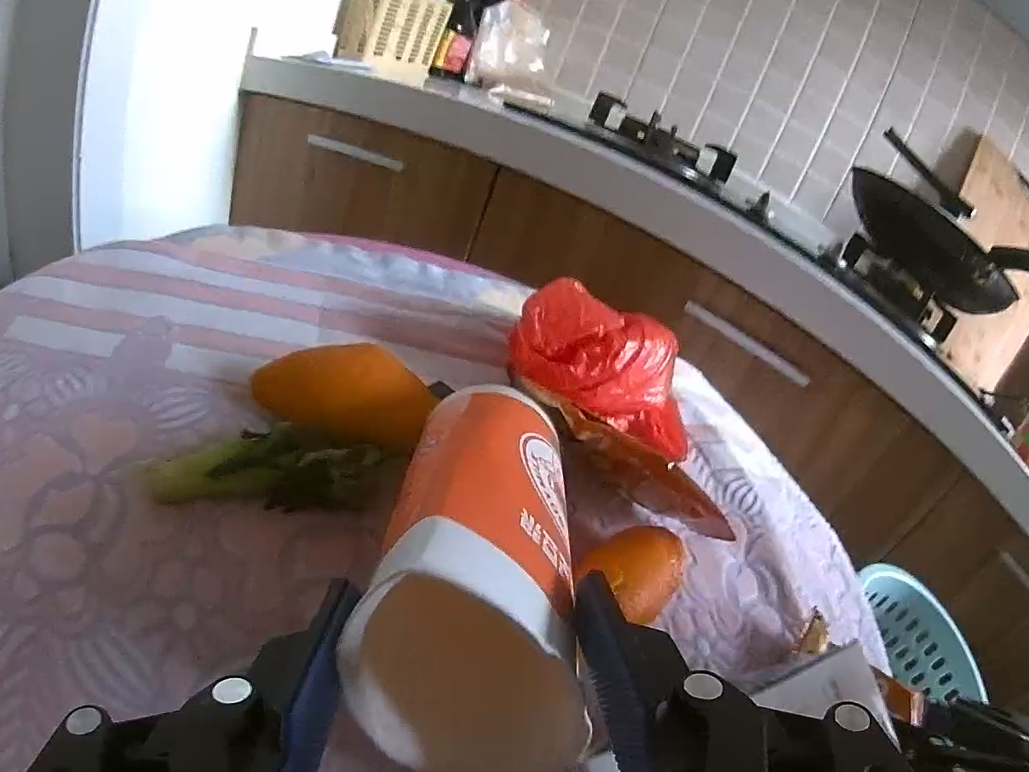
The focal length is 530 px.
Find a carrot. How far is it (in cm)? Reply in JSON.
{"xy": [346, 389], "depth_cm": 19.0}
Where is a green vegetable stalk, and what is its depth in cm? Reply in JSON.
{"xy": [269, 470], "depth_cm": 17.2}
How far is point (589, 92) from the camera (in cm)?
83.9
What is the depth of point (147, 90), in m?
0.405
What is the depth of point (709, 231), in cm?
40.3
